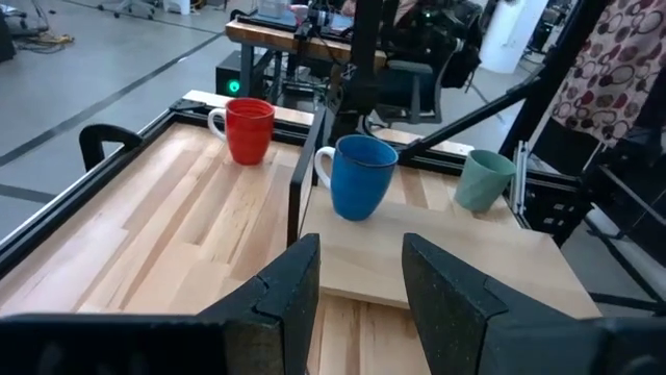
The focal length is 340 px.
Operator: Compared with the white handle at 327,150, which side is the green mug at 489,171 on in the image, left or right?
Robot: Right.
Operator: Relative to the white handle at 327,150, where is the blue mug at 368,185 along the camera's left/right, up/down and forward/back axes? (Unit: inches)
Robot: Right by 2.2 inches, down by 2.1 inches, back by 1.7 inches.
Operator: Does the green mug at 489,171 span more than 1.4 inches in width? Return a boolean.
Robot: True
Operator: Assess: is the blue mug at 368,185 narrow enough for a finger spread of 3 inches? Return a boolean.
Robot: False
